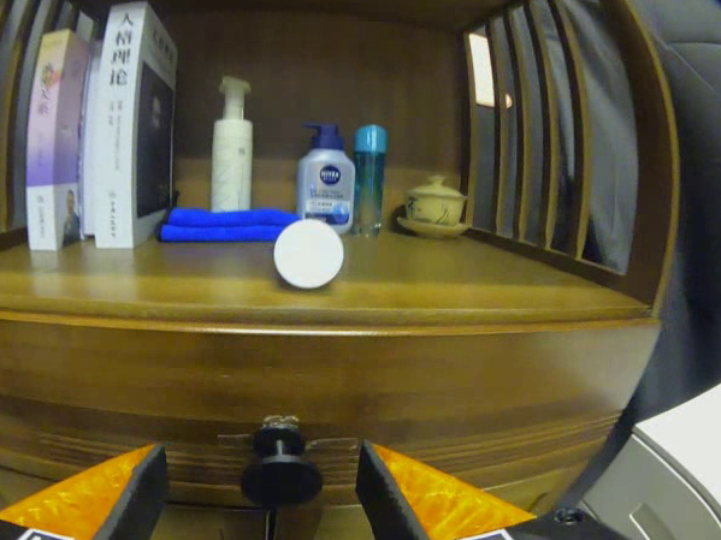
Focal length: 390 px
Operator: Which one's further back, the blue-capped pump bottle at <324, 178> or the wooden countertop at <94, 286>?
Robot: the blue-capped pump bottle
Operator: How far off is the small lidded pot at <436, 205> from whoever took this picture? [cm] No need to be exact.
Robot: 45 cm
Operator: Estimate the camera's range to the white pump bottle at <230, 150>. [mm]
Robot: 382 mm
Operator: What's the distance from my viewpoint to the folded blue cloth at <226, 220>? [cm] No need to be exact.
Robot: 34 cm
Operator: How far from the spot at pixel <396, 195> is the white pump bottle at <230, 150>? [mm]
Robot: 242 mm
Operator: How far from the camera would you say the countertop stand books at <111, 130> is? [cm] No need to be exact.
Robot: 25 cm
